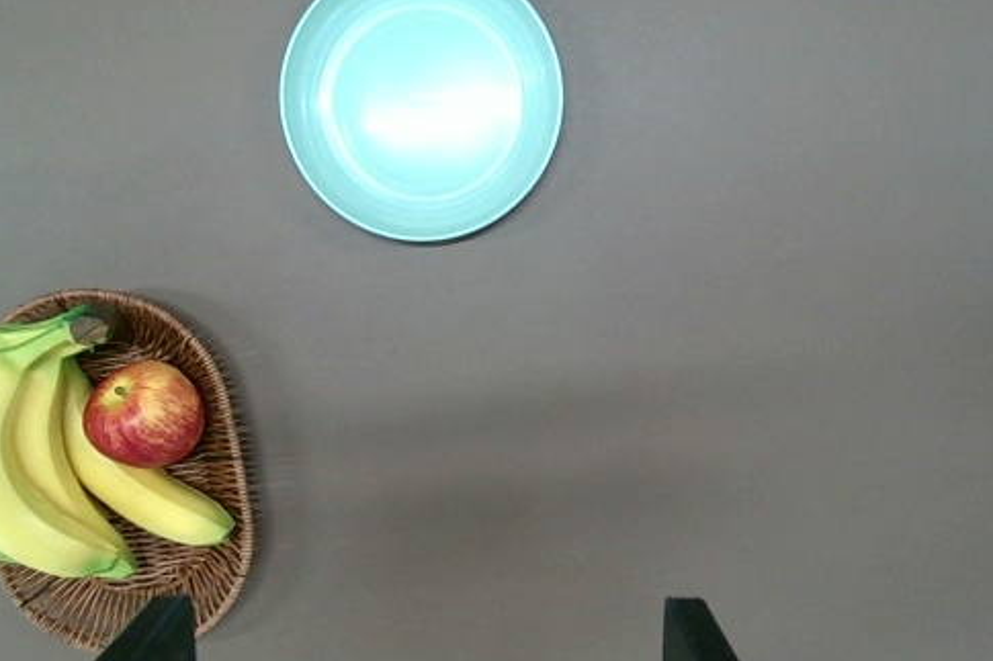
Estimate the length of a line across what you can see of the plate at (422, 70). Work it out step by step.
Real size ~ 19.8 cm
Opposite edges: (281, 96), (562, 96)
Size in pixels = 562 - 281 = 281 px
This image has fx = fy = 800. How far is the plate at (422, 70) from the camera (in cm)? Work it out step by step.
Distance from the camera = focal length * real size / size in pixels = 800 * 19.8 / 281 = 56.4 cm
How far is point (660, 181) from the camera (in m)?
0.576
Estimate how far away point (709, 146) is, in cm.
57.2
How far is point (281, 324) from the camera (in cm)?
59.5
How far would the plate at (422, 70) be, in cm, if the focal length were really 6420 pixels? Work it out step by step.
Distance from the camera = focal length * real size / size in pixels = 6420 * 19.8 / 281 = 452.4 cm
